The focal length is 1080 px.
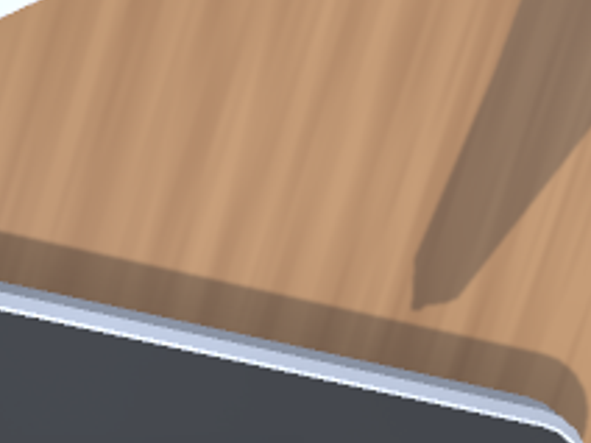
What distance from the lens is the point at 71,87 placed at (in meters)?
0.15

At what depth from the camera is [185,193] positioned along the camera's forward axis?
0.15 metres

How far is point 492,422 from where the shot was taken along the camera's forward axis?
0.16 m

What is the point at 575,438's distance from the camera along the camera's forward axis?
0.17 metres

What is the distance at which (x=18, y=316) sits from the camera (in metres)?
0.14

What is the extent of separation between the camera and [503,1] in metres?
0.16
